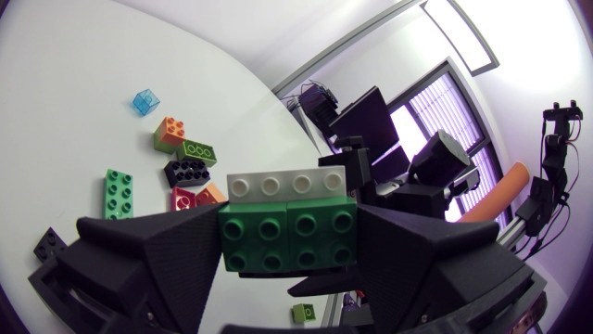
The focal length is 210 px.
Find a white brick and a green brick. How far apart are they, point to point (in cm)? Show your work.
White brick: pixel (289, 184), depth ~ 11.2 cm
Green brick: pixel (293, 231), depth ~ 9.7 cm
Gap in the image plane ~ 2.1 cm
Depth gap = 11.2 - 9.7 = 1.5 cm
Total distance = sqrt(gap in the image plane**2 + depth gap**2) = sqrt(2.1**2 + 1.5**2) = 2.6 cm
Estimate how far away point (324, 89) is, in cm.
153.8
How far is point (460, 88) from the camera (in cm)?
186.0
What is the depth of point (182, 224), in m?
0.063
